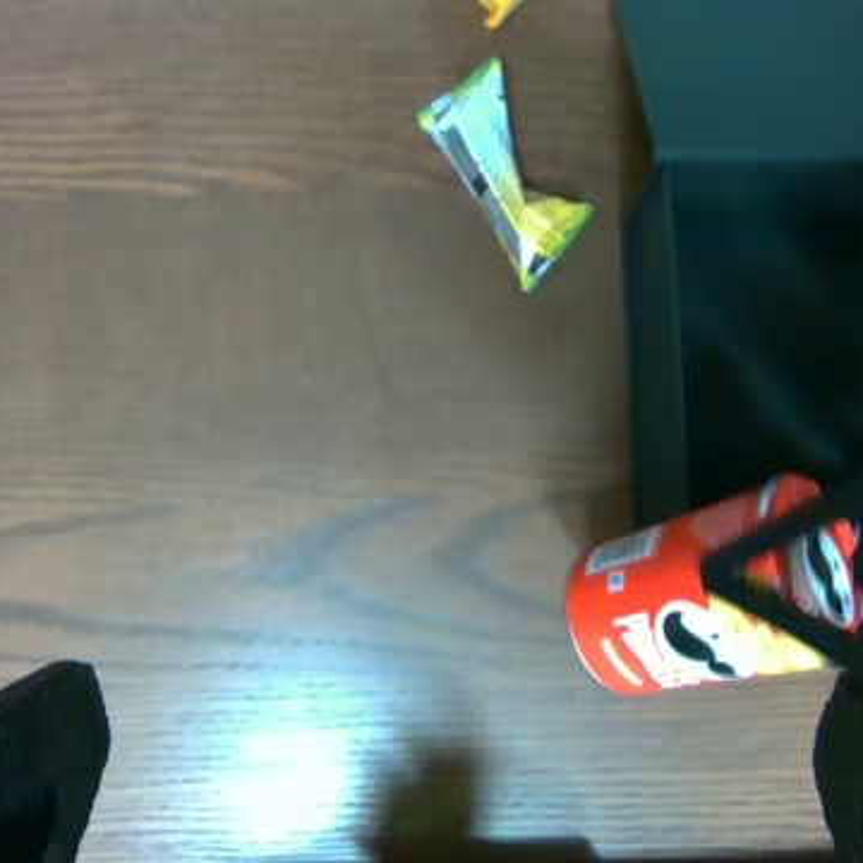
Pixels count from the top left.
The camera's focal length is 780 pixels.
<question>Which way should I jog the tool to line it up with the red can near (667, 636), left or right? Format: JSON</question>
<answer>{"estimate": "right"}</answer>
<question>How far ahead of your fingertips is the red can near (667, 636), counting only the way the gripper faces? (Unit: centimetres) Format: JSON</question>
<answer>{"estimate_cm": 17}</answer>
